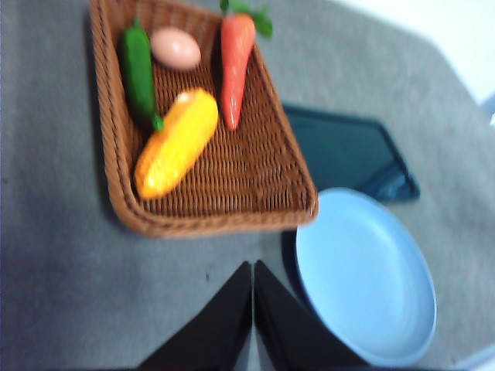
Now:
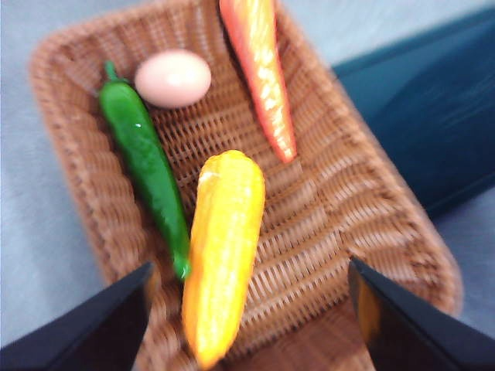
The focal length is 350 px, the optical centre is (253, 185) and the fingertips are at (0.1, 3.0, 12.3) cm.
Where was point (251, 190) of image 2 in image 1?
[210, 115]
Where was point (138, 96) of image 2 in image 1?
[149, 45]
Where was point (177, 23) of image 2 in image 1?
[189, 22]
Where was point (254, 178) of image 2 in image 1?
[213, 111]
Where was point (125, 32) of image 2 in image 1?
[157, 7]
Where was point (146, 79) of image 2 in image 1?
[160, 38]
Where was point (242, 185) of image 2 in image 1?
[206, 109]
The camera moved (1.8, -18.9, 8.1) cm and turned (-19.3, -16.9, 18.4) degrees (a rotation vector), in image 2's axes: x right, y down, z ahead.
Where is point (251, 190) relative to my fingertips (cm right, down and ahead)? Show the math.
Same point in image 1: (210, 115)
Lens distortion: small
With the camera's turn undone = (210, 115) rotated by (19.3, 16.9, -18.4) degrees = (271, -17)
Parallax in y = -17 - 190 = -207 px
Pixels from centre = -17 - 185 = -202 px
Depth = (focal length × move down - pixels from centre × move ahead) / parallax = (350 × (-18.9) - (-202) × 8.1) / (-207) = (-6615 - (-1636.2)) / (-207) = -4978.8 / (-207) = 24.1 cm
Right of the camera = (x - centre x) × depth / focal length = (251 - 253) × 24.1 / 350 = -0.1 cm
Down from the camera = (y - centre y) × depth / focal length = (190 - 185) × 24.1 / 350 = 0.3 cm
Offset = (right, down, depth) - fingertips = (-0.1, 0.3, 24.1) - (0.1, 3.0, 12.3) = (-0.2, -2.7, 11.8) cm
Between the fingers? no
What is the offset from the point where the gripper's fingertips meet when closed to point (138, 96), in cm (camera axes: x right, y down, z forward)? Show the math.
Same point in image 1: (149, 45)
Lens distortion: small
With the camera's turn undone = (149, 45) rotated by (19.3, 16.9, -18.4) degrees = (181, -69)
Parallax in y = -69 - 96 = -165 px
Pixels from centre = -69 - 185 = -254 px
Depth = (focal length × move down - pixels from centre × move ahead) / parallax = (350 × (-18.9) - (-254) × 8.1) / (-165) = (-6615 - (-2057.4)) / (-165) = -4557.6 / (-165) = 27.6 cm
Right of the camera = (x - centre x) × depth / focal length = (138 - 253) × 27.6 / 350 = -9.1 cm
Down from the camera = (y - centre y) × depth / focal length = (96 - 185) × 27.6 / 350 = -7.0 cm
Offset = (right, down, depth) - fingertips = (-9.1, -7.0, 27.6) - (0.1, 3.0, 12.3) = (-9.2, -10.0, 15.3) cm
Between the fingers? no
